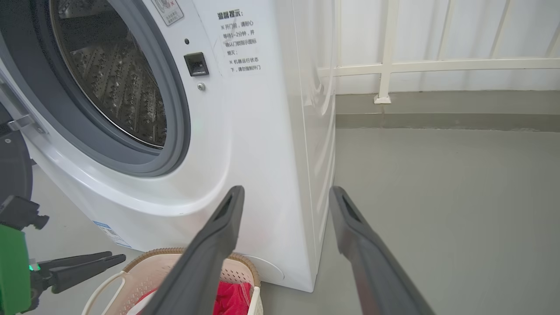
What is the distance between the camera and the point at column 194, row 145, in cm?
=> 28.7 centimeters
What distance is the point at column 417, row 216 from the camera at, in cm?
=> 54.9 centimeters
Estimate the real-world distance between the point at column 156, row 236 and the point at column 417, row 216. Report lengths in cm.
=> 63.1 centimeters
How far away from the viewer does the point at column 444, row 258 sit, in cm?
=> 44.9 centimeters
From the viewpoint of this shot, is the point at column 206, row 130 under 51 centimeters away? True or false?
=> True
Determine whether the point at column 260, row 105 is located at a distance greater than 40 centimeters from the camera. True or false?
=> False
